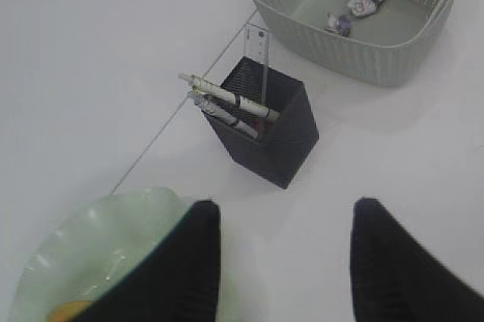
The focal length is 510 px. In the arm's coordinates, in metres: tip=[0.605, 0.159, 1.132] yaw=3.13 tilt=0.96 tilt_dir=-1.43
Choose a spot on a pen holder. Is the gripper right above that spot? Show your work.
Pen holder: pixel (276, 155)
Going straight down, the gripper lands: below the picture
Error right in the picture ≈ -0.068 m
Error up in the picture ≈ 0.180 m
Picture right, in the arm's axes = (cos(yaw), sin(yaw)) = (cos(3.13), sin(3.13)) = (-1.000, 0.012)
Picture up, in the arm's axes = (-sin(yaw), cos(yaw)) = (-0.012, -1.000)
Move = error right * picture right + error up * picture up = -0.068 * (-1.000, 0.012) + 0.180 * (-0.012, -1.000) = (0.066, -0.181) m
Target = tip + move = (0.605, 0.159) + (0.066, -0.181) = (0.671, -0.022) m
Length of the move = sqrt(0.066^2 + (-0.181)^2) = 0.193 m
Lined up (within 0.02 m)? 0.193 >= 0.02, so no
